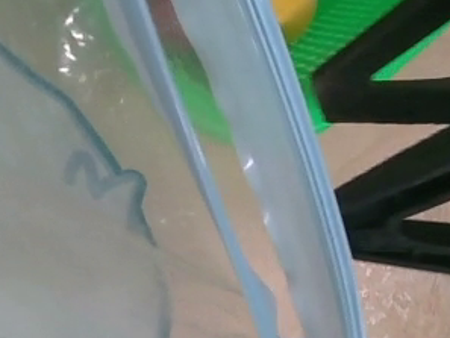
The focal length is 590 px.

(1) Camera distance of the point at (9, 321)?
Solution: It's 27.8 centimeters away.
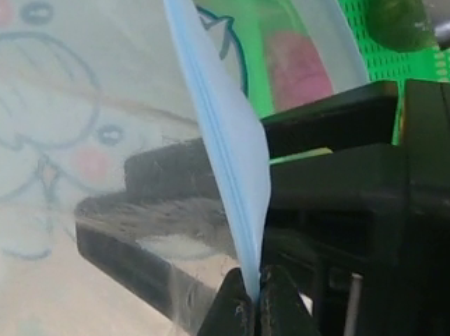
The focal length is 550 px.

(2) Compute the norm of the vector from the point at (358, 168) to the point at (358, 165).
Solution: It comes to 0.1 centimeters.
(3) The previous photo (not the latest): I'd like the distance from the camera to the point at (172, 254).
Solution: Depth: 30.8 centimeters.
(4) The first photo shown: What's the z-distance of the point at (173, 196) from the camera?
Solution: About 30.7 centimeters.
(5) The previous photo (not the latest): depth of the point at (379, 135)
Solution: It's about 37.1 centimeters away.
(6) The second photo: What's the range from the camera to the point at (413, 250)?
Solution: That's 10.2 centimeters.
